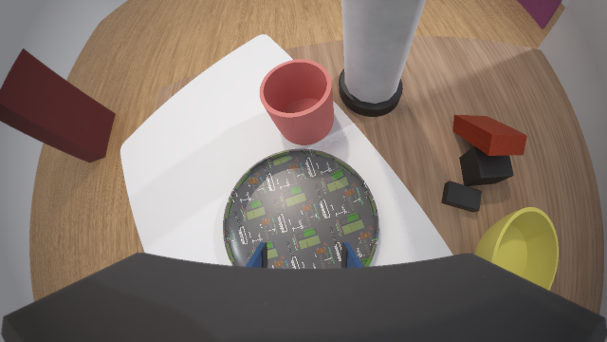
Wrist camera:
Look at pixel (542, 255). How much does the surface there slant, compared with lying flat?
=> ~79 degrees
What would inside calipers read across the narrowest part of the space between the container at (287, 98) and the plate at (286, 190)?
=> ~0.012 metres
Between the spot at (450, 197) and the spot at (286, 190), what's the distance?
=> ~0.200 metres
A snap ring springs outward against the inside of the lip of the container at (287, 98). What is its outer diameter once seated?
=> ~0.070 metres
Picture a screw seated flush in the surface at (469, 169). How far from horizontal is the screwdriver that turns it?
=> ~0 degrees
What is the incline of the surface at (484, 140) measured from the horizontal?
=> ~90 degrees
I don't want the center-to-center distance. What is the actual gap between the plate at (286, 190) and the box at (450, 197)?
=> ~0.087 metres
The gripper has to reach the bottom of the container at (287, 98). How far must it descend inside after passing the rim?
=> ~0.074 metres
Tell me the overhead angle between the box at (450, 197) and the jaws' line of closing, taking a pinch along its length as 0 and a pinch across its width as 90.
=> ~19 degrees
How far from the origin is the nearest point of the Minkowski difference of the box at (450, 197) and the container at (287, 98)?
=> ~0.163 metres
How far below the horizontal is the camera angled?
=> ~71 degrees
